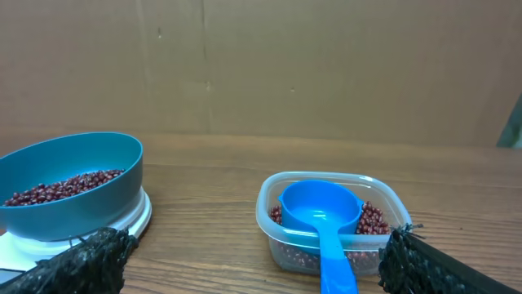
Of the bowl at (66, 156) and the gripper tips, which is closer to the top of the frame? The bowl at (66, 156) is closer to the top edge than the gripper tips.
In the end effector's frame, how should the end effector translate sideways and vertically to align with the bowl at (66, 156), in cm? Shift 27.2 centimetres left and 9.6 centimetres down.
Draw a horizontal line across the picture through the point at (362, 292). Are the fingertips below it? No.
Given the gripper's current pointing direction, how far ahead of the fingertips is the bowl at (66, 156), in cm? Roughly 25.5 centimetres ahead of the tips.
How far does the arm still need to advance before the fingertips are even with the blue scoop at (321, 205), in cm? Roughly 19.8 centimetres ahead of the tips.
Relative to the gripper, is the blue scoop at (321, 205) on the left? no
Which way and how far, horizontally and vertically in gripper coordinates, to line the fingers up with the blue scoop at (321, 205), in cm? Move 7.7 centimetres right and 13.3 centimetres down.
